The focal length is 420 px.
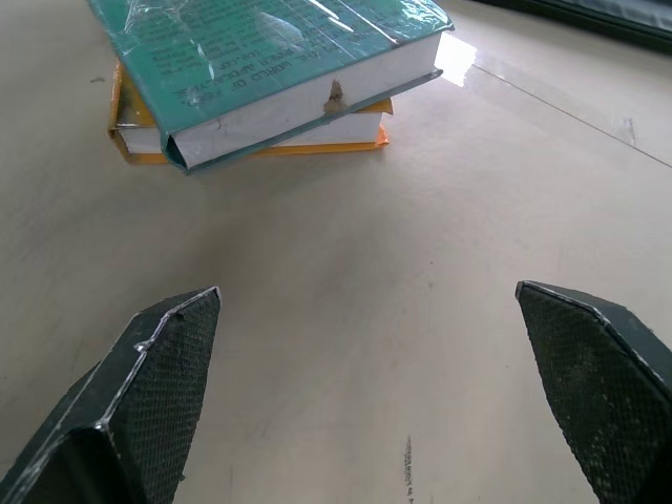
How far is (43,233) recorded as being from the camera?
182 mm

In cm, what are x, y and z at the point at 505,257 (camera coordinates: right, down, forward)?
(8.4, 0.3, 19.7)

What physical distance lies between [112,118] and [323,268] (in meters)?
0.130

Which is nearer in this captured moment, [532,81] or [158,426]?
[158,426]

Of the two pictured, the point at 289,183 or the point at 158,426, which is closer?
the point at 158,426

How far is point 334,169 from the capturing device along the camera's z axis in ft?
0.712

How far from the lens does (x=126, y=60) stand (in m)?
0.197

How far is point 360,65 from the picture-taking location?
0.203 meters

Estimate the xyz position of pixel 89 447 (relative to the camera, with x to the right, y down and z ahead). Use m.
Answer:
(-0.032, 0.026, 0.055)

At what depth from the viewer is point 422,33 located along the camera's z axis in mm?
212

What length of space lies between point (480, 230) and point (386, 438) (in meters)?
0.112

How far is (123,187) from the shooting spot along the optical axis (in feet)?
0.646

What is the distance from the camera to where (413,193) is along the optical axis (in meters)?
0.215

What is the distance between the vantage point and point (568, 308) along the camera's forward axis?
7.8cm

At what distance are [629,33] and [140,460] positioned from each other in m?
0.446

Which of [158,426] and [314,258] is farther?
[314,258]

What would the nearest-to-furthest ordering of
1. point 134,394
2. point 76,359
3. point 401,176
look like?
point 134,394
point 76,359
point 401,176

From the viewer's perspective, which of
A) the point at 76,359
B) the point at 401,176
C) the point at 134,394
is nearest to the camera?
the point at 134,394

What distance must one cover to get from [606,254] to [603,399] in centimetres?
16.7

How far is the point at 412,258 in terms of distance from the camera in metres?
0.191

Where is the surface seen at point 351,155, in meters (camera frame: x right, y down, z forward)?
(0.011, -0.052, 0.226)

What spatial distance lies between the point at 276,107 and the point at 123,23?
96 mm

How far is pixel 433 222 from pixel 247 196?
0.092 m
